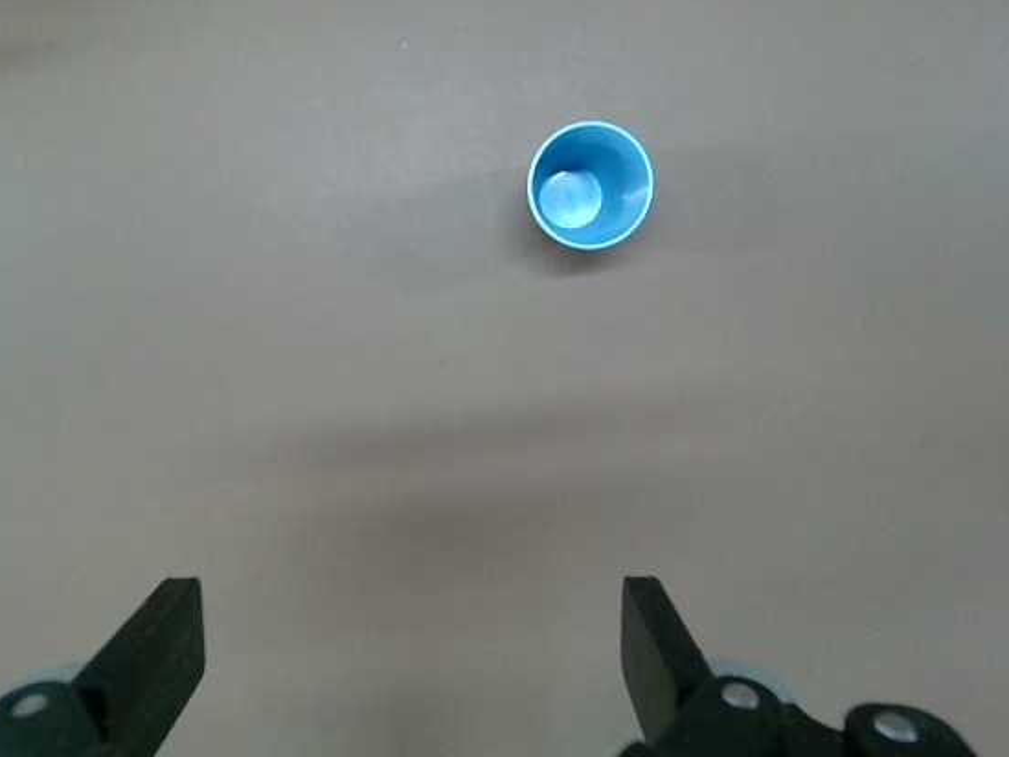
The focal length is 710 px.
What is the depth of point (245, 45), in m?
0.534
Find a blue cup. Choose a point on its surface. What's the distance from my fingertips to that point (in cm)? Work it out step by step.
Where the fingertips would meet: at (415, 593), depth ~ 16.4 cm
Blue cup: at (590, 179), depth ~ 53.3 cm
Forward = object depth - fingertip depth = 53.3 - 16.4 = 36.9 cm
Right of the fingertips ~ 10.8 cm
Down from the fingertips ~ -17.1 cm
Total distance = sqrt(forward**2 + right**2 + down**2) = sqrt(36.9**2 + 10.8**2 + (-17.1)**2) = 42.1 cm
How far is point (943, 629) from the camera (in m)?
0.582
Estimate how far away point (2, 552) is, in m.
0.591
